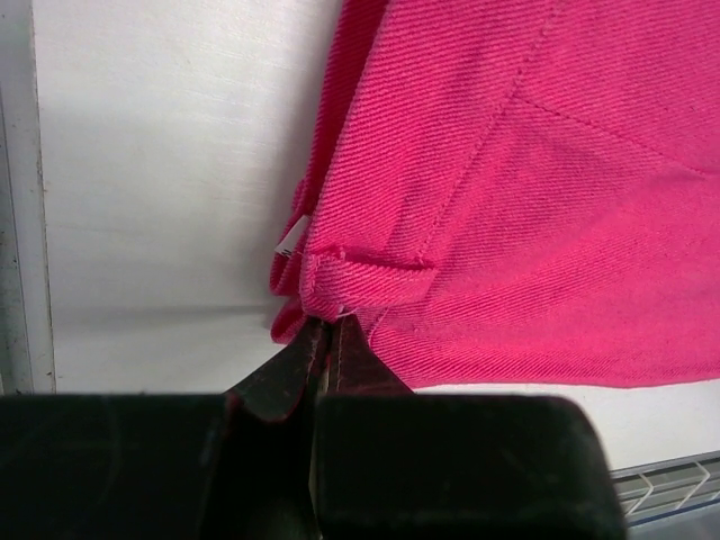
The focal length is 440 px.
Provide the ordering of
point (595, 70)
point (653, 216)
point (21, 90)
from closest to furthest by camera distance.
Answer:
point (21, 90)
point (595, 70)
point (653, 216)

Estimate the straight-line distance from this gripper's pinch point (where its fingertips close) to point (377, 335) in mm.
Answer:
17

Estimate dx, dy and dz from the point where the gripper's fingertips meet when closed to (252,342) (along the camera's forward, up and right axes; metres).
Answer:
(0.010, -0.008, -0.032)

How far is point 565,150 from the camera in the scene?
0.435 ft

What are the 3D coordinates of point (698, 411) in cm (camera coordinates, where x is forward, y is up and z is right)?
(34.5, -10.8, 27.0)

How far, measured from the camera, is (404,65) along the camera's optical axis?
0.350ft

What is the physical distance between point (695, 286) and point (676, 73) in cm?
12.2

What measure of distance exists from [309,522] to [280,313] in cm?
8.1

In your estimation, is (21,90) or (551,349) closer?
(21,90)

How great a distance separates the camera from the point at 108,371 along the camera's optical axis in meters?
0.146

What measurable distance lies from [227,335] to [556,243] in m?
0.122

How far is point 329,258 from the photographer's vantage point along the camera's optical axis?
0.125 m

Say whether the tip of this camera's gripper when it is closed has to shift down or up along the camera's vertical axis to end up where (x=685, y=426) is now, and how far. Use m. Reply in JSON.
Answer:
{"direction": "down", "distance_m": 0.107}

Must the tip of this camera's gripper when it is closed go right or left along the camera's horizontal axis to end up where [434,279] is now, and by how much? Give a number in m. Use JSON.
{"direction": "right", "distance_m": 0.032}

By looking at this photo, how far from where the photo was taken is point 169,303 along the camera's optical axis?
5.50 inches

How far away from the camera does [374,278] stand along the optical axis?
13.1 centimetres

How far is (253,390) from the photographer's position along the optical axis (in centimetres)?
8.1

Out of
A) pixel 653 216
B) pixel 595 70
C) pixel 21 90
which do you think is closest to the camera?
pixel 21 90

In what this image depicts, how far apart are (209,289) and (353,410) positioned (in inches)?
4.66

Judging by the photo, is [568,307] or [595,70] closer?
[595,70]

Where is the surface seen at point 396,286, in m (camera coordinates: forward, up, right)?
(0.137, -0.004, 0.013)

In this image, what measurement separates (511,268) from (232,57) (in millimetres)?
112

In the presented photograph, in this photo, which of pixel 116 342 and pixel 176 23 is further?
pixel 116 342

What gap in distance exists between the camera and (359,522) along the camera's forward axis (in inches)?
1.12

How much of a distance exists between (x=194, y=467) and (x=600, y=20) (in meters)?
0.140

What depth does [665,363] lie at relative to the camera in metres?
0.239

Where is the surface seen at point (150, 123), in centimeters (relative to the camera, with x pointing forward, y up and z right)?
(11.0, 3.8, -5.2)
